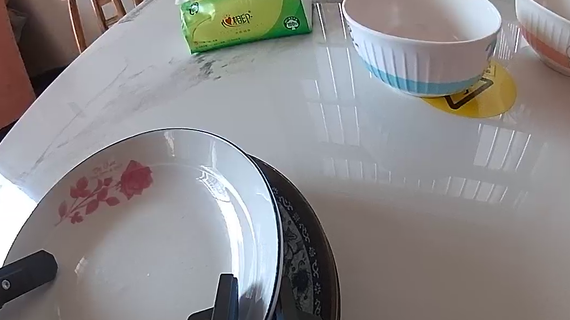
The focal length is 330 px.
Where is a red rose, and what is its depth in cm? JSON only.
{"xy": [136, 178], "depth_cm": 18.8}
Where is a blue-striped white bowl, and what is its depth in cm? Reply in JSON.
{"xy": [446, 22], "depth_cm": 20.7}
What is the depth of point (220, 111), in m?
0.270
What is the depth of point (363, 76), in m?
0.243
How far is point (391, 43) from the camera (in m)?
0.167
